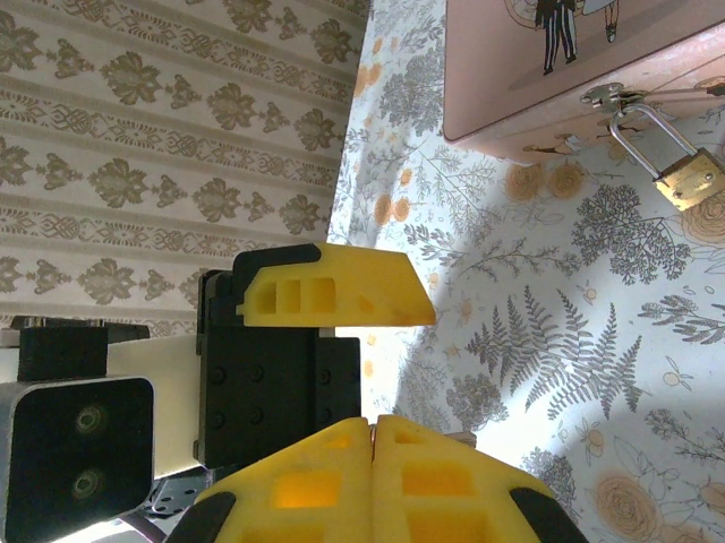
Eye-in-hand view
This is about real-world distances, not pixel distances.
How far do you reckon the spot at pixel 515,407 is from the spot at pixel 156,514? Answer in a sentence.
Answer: Measured in 3D, the distance from the spot at pixel 515,407 to the spot at pixel 156,514 is 10.6 inches.
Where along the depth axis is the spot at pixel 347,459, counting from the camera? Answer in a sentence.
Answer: The camera is separated from the spot at pixel 347,459 by 2.8 inches.
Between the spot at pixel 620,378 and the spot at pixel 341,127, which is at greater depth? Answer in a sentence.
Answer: Of the spot at pixel 620,378 and the spot at pixel 341,127, the camera is farther from the spot at pixel 341,127.
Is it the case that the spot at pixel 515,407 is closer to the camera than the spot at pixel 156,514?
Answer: no
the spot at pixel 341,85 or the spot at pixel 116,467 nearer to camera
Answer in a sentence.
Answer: Of the spot at pixel 341,85 and the spot at pixel 116,467, nearest the camera position is the spot at pixel 116,467.
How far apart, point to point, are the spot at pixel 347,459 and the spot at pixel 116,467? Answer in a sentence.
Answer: The distance from the spot at pixel 347,459 to the spot at pixel 116,467 is 3.7 inches.
